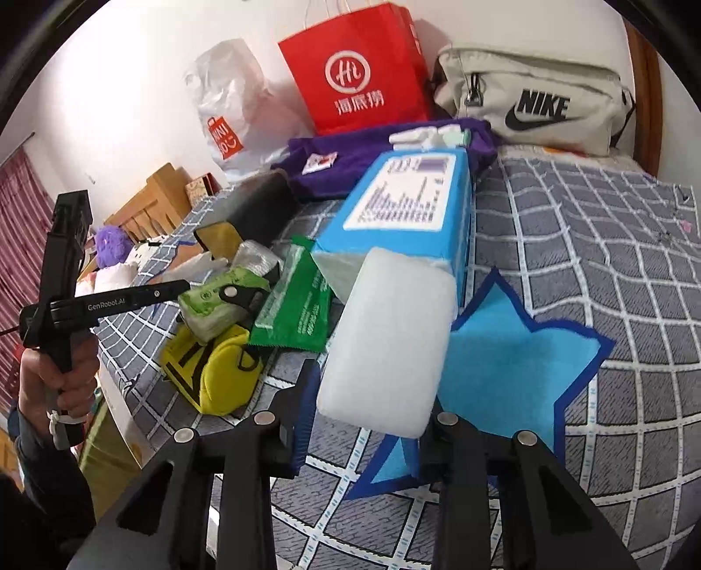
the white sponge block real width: 3 centimeters.
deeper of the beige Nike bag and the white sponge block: The beige Nike bag.
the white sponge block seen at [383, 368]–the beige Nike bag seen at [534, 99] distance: 44 centimeters.
